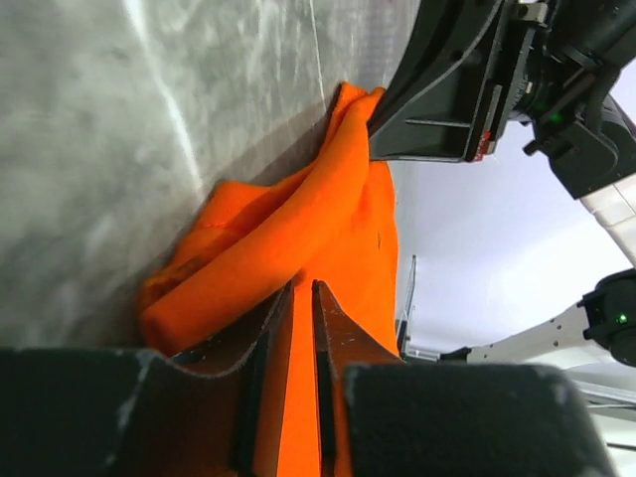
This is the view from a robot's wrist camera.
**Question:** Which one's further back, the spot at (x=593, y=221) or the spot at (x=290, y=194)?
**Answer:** spot at (x=593, y=221)

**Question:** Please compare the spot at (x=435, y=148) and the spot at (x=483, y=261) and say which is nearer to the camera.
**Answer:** spot at (x=435, y=148)

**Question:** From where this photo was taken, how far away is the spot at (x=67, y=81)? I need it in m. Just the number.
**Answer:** 0.068

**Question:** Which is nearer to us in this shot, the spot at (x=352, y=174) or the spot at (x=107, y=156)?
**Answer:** spot at (x=107, y=156)

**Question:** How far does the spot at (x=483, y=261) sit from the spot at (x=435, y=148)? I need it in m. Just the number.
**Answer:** 0.661

